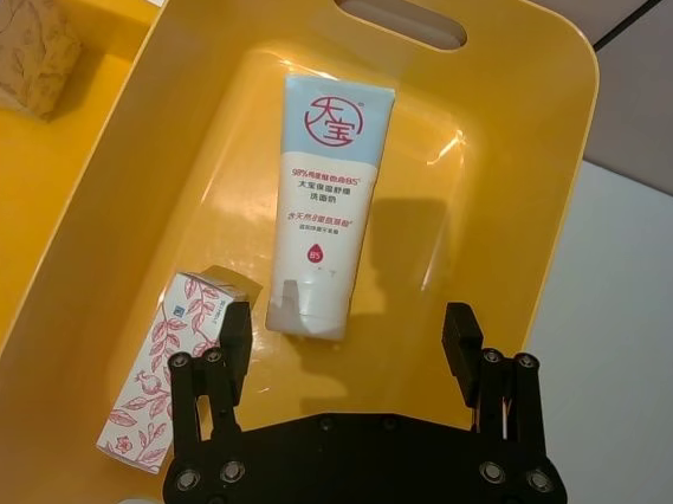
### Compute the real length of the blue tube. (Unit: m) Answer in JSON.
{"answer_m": 0.142}

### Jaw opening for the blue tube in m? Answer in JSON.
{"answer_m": 0.050}

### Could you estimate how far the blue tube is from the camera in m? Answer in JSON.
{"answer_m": 0.254}

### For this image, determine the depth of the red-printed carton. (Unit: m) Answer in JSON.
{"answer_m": 0.230}

